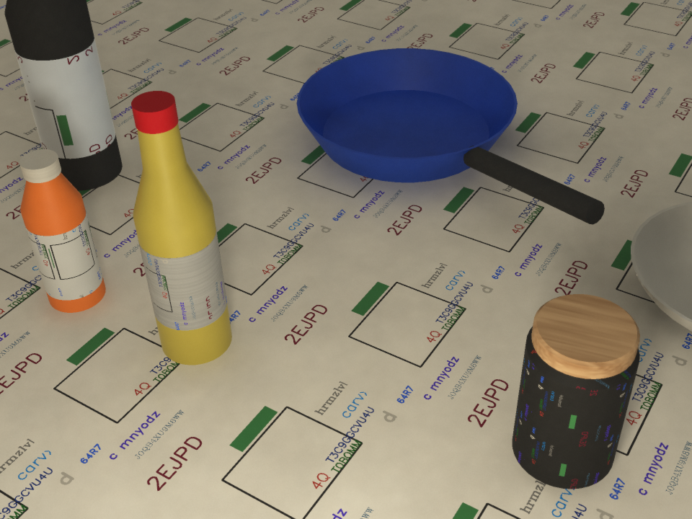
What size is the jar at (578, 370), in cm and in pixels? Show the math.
Real size ≈ 14.0 cm
Edge pixels: (555, 487), (593, 295)
Size in the image = √((593 − 555)² + (487 − 295)²) = 196 px
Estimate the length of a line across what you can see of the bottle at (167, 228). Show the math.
Real size ≈ 5.7 cm
Edge pixels: (137, 233), (214, 221)
Size in the image = √((214 − 137)² + (233 − 221)²) = 78 px
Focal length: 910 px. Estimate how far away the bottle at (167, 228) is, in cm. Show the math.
Distance from the camera = focal length × real size / size in the image = 910 × 5.7 / 78 = 66.5 cm
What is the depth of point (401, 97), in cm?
107.4
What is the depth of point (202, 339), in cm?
73.6
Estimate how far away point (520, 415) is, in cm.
63.5
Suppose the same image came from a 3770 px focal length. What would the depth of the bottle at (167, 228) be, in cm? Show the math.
Distance from the camera = focal length × real size / size in the image = 3770 × 5.7 / 78 = 275.5 cm
